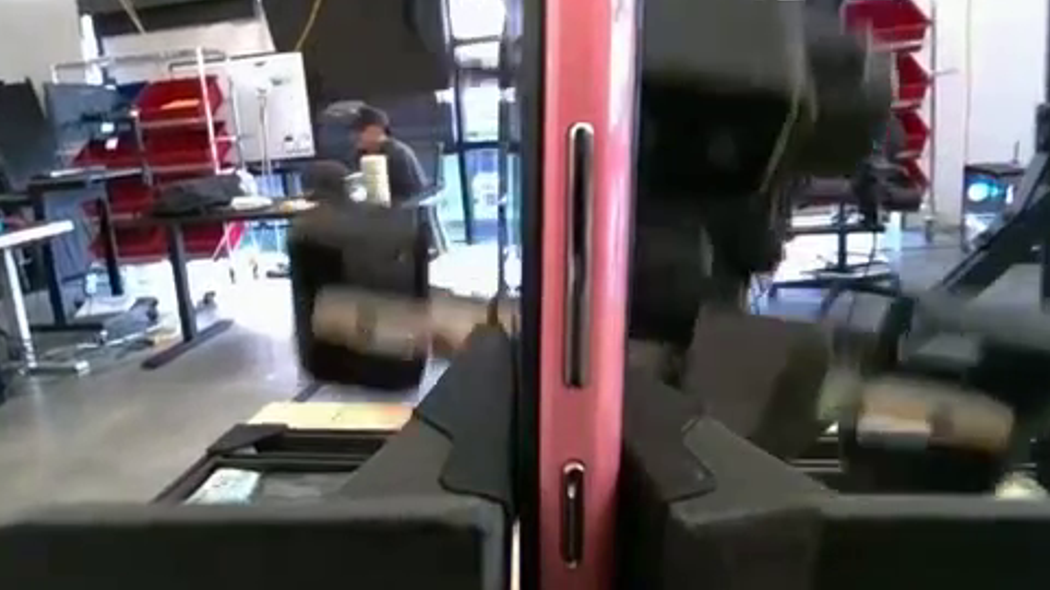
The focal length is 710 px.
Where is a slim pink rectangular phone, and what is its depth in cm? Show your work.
Position in the image: (594, 9)
Edges: (525, 235), (630, 236)
Apparent size = sqrt((630 - 525)^2 + (236 - 235)^2) = 105 px
Real size ≈ 1.0 cm
Distance = focal length * real size / apparent size = 710 * 1.0 / 105 = 6.8 cm
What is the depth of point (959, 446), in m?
0.159
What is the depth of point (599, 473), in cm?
7.0
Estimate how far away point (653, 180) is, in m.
0.165
